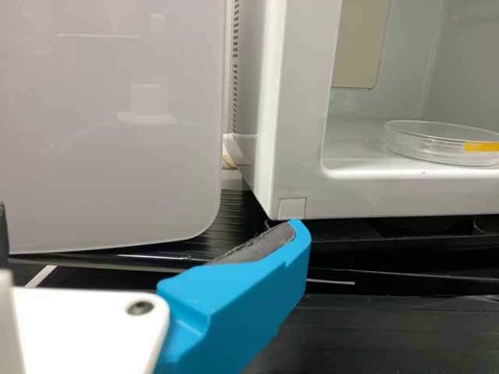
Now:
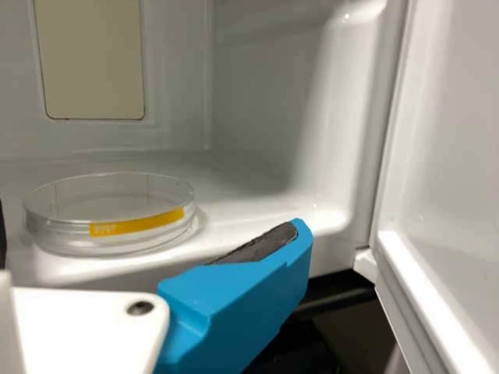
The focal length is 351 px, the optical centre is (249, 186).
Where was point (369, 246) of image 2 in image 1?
out of view
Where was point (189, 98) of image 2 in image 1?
[413, 71]
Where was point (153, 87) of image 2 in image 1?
[386, 62]
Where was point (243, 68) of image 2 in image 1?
[487, 43]
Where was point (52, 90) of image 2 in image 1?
hidden
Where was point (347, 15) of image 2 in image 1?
out of view
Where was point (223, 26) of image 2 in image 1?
[461, 9]
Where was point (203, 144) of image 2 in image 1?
[417, 111]
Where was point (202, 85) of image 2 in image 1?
[426, 59]
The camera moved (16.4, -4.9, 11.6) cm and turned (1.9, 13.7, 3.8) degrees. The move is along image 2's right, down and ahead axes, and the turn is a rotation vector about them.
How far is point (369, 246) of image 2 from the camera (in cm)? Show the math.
Match in image 1: out of view, so can't triangulate
Depth ≈ 23.2 cm
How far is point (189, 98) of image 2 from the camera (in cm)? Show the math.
Match in image 1: (413, 71)
Lens distortion: small
Corrected for the turn = (413, 71) rotated by (-1.9, -13.7, -3.8) degrees = (312, 85)
Disparity in x = 312 − 189 = 123 px
Pixels from centre = 312 − 249 = 63 px
Depth = (focal length × move right − pixels from centre × move ahead) ÷ disparity = (351 × 16.4 − 63 × 11.6) ÷ 123 = (5756.4 − 730.8) ÷ 123 = 5025.6 ÷ 123 = 40.9 cm
